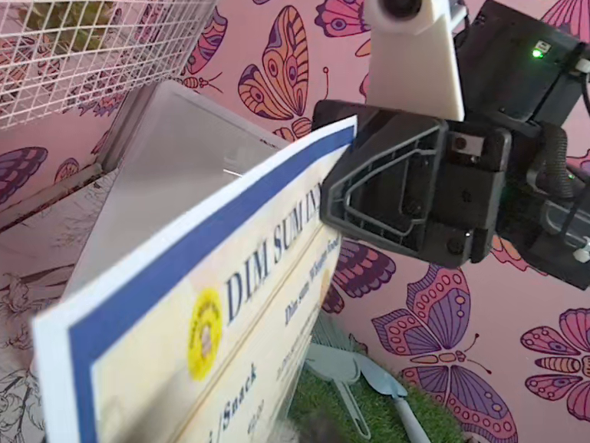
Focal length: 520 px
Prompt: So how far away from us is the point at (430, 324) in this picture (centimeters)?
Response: Approximately 87.0 cm

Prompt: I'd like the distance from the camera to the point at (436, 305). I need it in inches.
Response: Approximately 33.8 in

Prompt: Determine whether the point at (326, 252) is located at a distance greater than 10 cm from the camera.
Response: Yes

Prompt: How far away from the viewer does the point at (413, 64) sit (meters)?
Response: Approximately 0.275 m

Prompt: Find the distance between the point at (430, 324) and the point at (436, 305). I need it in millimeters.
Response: Approximately 32 mm

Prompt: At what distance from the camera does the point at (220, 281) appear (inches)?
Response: Approximately 4.4 in

